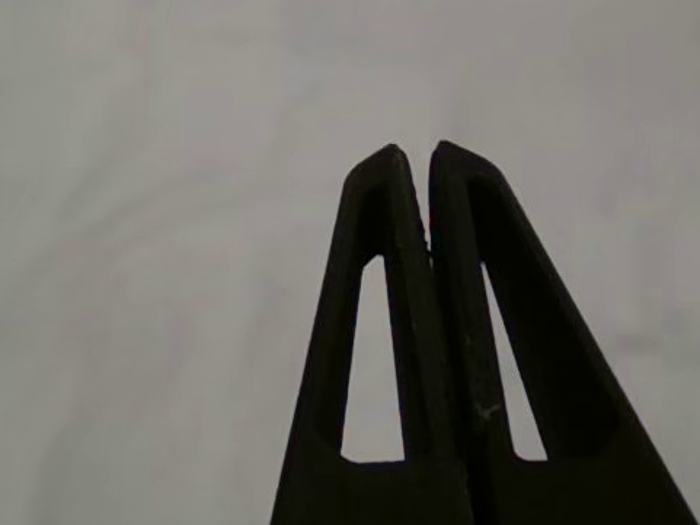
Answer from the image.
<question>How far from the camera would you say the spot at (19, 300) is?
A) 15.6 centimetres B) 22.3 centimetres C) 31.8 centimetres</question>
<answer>C</answer>
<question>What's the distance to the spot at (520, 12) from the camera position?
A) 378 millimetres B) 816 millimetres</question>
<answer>A</answer>
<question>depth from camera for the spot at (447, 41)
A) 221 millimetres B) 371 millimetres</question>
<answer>B</answer>
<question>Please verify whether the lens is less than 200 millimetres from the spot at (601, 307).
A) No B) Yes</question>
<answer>A</answer>
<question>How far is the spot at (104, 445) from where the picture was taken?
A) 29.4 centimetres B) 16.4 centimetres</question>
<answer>A</answer>
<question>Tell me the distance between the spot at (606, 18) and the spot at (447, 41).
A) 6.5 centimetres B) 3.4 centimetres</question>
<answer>A</answer>
